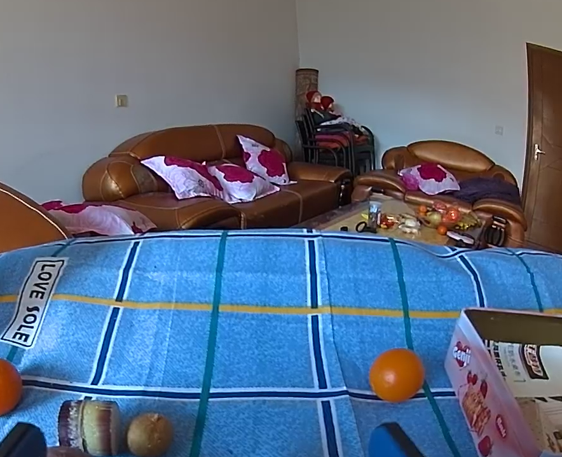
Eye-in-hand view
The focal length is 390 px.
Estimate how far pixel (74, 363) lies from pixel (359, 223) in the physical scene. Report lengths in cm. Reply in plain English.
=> About 164 cm, straight-line.
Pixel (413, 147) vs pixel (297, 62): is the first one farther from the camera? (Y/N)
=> N
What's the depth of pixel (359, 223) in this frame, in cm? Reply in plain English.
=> Somewhere near 180 cm.
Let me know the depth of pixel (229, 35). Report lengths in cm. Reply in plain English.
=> Looks like 338 cm.
